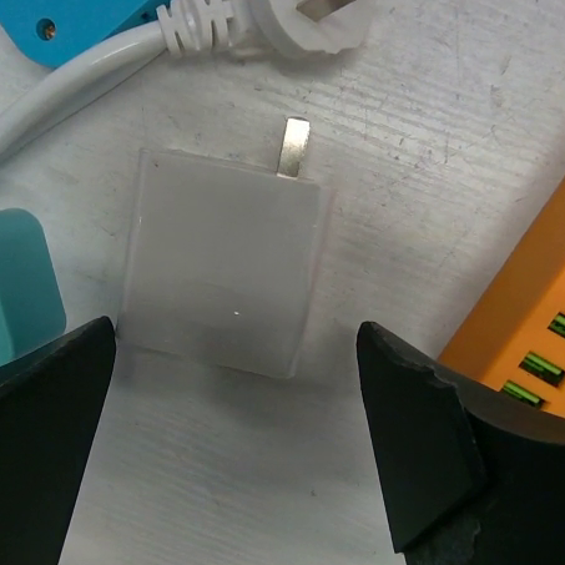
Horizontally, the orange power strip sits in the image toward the right.
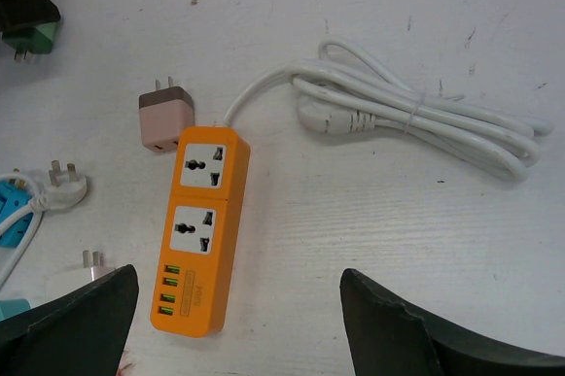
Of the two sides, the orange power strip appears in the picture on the left.
